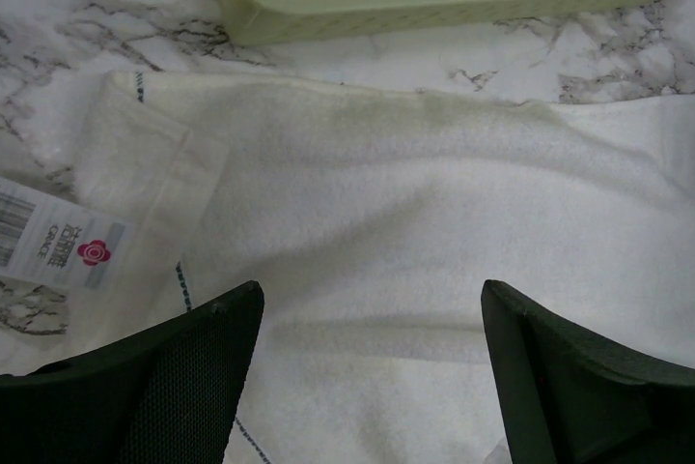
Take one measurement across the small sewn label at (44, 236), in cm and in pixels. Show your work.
Physical size ≈ 3.3 cm
Opposite edges: (29, 280), (58, 198)
Size in the image = √((58 − 29)² + (280 − 198)²) = 87 px
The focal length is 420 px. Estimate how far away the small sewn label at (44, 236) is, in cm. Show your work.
Depth = focal length × physical size ÷ size in the image = 420 × 3.3 ÷ 87 = 15.9 cm
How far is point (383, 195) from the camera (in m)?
0.22
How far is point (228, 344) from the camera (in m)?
0.12
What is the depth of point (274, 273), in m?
0.20
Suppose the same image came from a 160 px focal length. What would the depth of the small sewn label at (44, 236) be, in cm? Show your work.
Depth = focal length × physical size ÷ size in the image = 160 × 3.3 ÷ 87 = 6.1 cm
